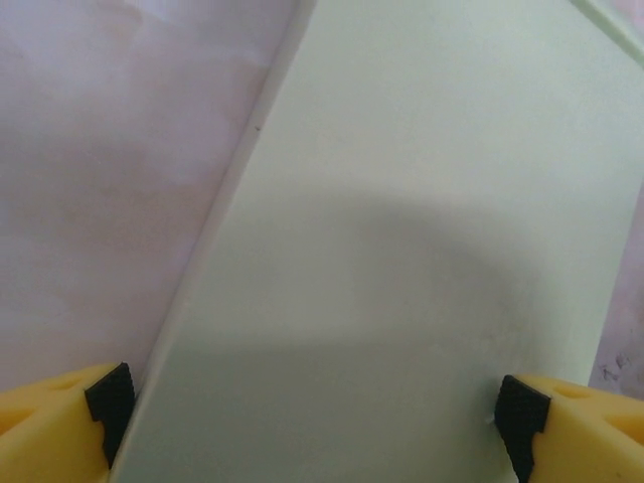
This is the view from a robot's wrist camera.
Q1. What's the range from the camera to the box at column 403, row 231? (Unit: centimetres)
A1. About 10.5 centimetres.

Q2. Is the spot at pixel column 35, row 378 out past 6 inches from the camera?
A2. no

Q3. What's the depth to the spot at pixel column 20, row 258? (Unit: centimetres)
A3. Somewhere near 9.0 centimetres.

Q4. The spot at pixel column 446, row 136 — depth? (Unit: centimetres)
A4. It's about 11.1 centimetres away.

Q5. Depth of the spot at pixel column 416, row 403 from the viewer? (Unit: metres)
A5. Around 0.103 metres.

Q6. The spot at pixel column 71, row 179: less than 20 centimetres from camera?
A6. yes

